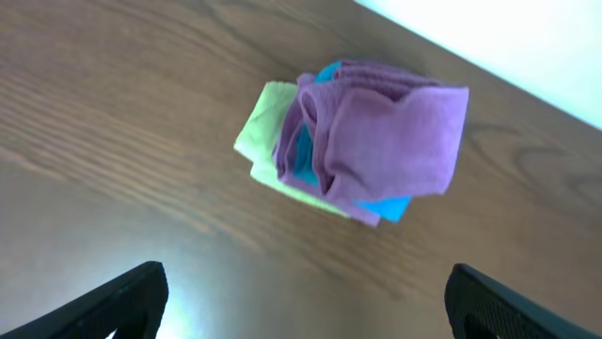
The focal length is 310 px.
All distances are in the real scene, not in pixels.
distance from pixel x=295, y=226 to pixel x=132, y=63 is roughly 0.263 m
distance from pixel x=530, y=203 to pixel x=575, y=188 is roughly 0.088 m
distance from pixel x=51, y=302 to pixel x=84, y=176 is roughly 0.126 m
